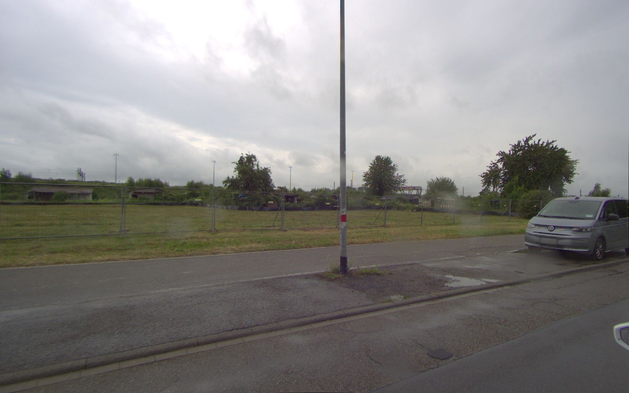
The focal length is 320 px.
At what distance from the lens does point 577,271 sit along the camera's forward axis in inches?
311

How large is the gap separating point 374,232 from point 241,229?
20.5 ft

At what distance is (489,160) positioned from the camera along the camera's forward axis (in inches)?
2240

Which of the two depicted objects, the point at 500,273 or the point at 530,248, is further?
the point at 530,248

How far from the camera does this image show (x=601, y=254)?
33.2 feet

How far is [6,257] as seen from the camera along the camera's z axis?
7641 mm

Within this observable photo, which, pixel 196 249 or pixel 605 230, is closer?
pixel 196 249

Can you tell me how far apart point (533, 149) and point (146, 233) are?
55740 millimetres

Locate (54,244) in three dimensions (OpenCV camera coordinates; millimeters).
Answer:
(-7584, 1275, 9329)

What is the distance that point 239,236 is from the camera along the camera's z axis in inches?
478

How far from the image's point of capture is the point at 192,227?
14.8 m

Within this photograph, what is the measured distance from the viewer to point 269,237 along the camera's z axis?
40.0 ft

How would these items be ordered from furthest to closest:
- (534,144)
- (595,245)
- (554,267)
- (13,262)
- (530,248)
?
(534,144) → (530,248) → (595,245) → (554,267) → (13,262)

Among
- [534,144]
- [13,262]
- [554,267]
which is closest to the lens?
[13,262]

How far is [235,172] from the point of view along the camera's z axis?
159 ft

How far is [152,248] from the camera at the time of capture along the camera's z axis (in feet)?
30.1

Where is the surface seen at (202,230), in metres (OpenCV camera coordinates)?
(-4.88, 1.31, 13.82)

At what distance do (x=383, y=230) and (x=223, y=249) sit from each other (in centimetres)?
833

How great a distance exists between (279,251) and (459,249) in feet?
19.3

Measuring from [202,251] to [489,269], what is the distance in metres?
7.41

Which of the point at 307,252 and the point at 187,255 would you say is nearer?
the point at 187,255

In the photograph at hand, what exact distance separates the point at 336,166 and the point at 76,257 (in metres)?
6.51

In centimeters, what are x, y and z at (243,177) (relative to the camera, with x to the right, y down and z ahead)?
(-1076, -292, 4721)
